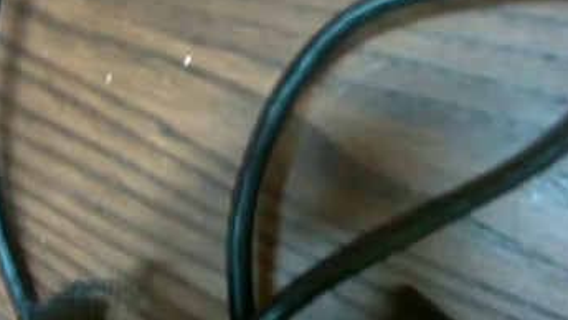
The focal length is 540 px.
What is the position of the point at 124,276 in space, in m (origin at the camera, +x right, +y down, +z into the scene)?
(-0.034, 0.025, 0.114)

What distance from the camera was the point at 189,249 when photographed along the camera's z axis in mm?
112

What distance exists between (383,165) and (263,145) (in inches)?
0.94

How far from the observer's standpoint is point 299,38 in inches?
4.43

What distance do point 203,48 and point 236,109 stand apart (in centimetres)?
1.6

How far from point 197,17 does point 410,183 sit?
58mm

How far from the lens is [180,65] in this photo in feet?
0.38

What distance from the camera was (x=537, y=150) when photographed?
10.0 centimetres

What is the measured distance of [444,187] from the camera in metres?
0.10

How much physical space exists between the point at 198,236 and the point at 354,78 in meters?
0.05

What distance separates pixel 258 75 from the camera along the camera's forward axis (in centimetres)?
11.3

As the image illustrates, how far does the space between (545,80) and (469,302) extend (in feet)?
0.14

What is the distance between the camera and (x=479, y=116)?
10.4 centimetres

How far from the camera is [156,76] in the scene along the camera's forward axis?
0.387ft

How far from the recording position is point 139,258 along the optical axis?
11.4 centimetres

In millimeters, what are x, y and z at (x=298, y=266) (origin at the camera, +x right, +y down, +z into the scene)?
(3, 21, 108)

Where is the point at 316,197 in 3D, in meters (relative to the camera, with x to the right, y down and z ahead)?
(0.006, 0.007, 0.108)

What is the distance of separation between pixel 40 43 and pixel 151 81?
32 millimetres
